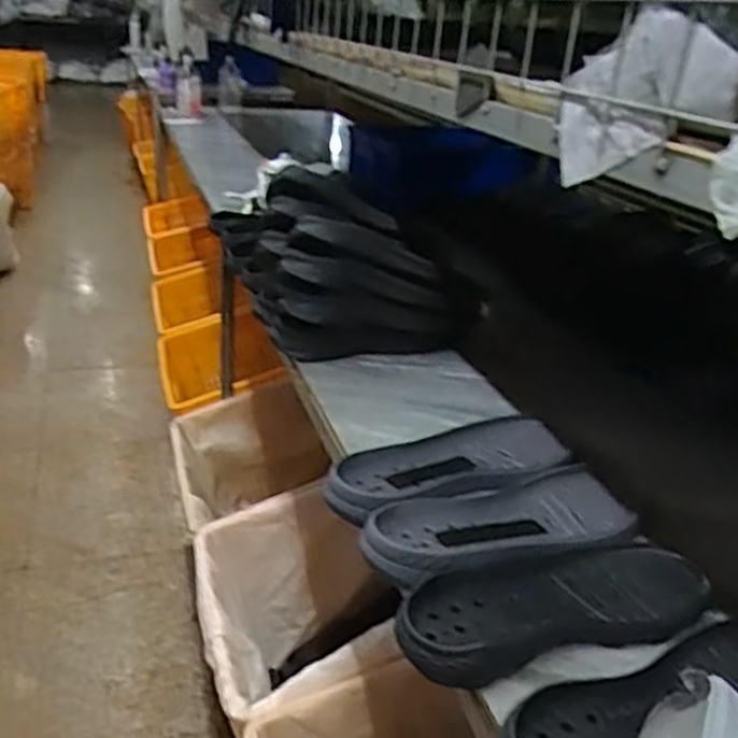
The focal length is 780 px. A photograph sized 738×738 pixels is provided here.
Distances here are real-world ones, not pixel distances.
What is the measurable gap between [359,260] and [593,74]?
521 mm

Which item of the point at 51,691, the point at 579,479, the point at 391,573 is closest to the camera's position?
the point at 391,573

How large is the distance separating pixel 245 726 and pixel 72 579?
43.17 inches

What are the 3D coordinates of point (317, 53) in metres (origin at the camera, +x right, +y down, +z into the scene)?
(-0.089, -0.551, 1.358)

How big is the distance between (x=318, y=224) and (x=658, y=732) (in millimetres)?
851

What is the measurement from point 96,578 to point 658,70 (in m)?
1.934

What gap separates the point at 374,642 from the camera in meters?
1.165

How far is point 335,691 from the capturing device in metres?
1.124

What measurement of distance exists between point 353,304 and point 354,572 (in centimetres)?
68.6

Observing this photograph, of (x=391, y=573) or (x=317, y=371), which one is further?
(x=317, y=371)

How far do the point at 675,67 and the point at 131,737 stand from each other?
1.623m

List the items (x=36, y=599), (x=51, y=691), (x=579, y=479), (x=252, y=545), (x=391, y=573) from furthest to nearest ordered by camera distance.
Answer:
(x=36, y=599), (x=51, y=691), (x=252, y=545), (x=579, y=479), (x=391, y=573)

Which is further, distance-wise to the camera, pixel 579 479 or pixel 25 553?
pixel 25 553

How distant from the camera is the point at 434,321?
1.111 metres

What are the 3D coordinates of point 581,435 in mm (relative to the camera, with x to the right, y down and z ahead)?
(257, 80, 940)

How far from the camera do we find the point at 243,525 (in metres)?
1.523

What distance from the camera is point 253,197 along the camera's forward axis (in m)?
1.918

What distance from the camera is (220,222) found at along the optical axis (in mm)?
1623

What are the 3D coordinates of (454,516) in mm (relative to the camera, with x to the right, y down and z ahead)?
(82, 142, 745)

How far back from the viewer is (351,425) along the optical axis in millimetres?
921

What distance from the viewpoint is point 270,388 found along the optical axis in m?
1.962

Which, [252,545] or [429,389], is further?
[252,545]

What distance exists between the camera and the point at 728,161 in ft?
1.451
